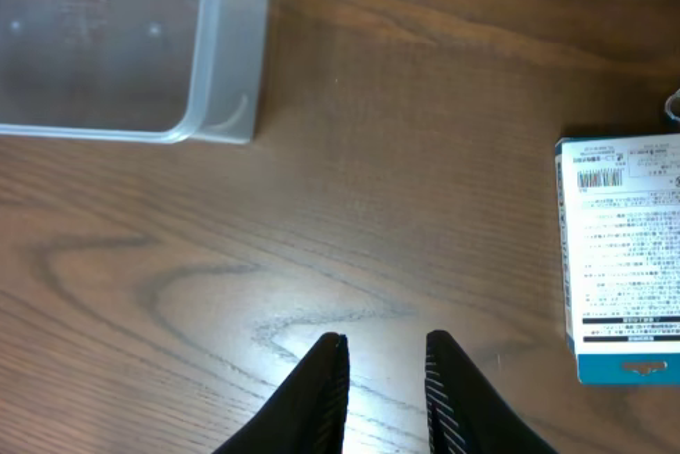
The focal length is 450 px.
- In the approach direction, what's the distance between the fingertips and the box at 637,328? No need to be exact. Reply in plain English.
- Close to 14 centimetres.
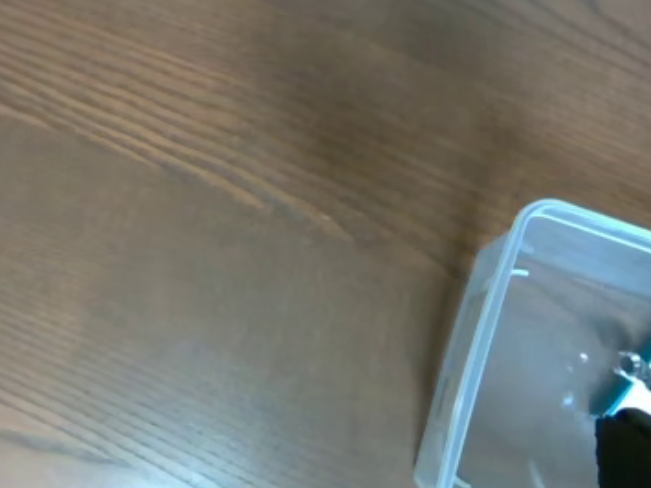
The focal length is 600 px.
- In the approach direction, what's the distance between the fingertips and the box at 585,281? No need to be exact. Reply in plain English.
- Close to 28 centimetres.
